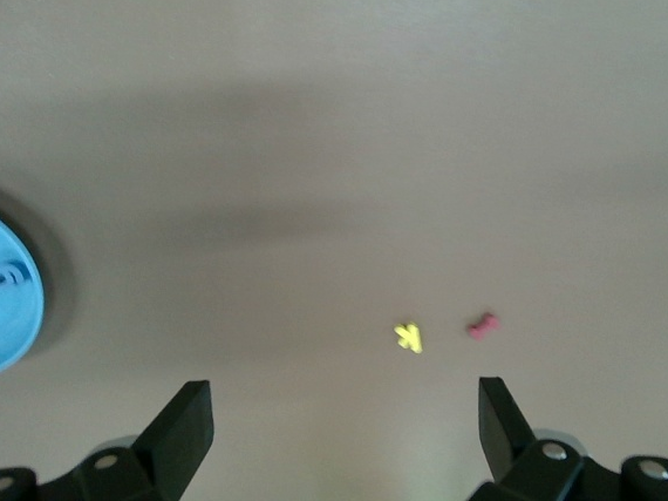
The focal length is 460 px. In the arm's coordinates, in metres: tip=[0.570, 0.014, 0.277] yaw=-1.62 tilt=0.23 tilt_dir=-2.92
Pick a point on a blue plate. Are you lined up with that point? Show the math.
Blue plate: at (19, 283)
Where the gripper would land: (341, 185)
Offset right in the image ≈ -0.306 m
Offset up in the image ≈ -0.082 m
Image right, in the arm's axes = (cos(yaw), sin(yaw)) = (cos(-1.62), sin(-1.62)) = (-0.049, -0.999)
Image up, in the arm's axes = (-sin(yaw), cos(yaw)) = (0.999, -0.049)
Move = offset right · image right + offset up · image up = -0.306 · (-0.049, -0.999) + (-0.082) · (0.999, -0.049) = (-0.067, 0.310) m
New position = tip + move = (0.570, 0.014) + (-0.067, 0.310) = (0.503, 0.324) m
Distance to move = √((-0.067)² + 0.310²) = 0.317 m
Lined up (within 0.02 m)? 0.317 ≥ 0.02, so no
